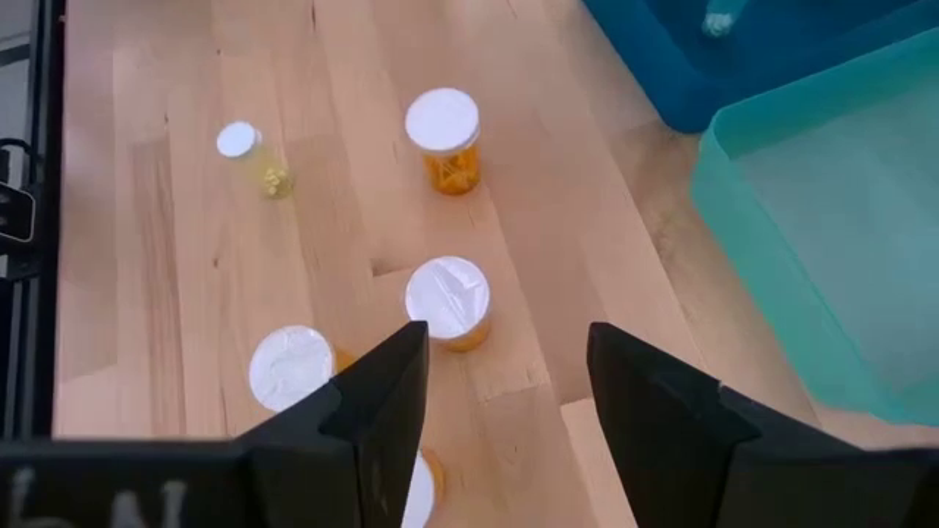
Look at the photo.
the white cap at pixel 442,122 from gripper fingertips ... 0.212 m
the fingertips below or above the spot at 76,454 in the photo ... above
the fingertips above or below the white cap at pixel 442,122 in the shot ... below
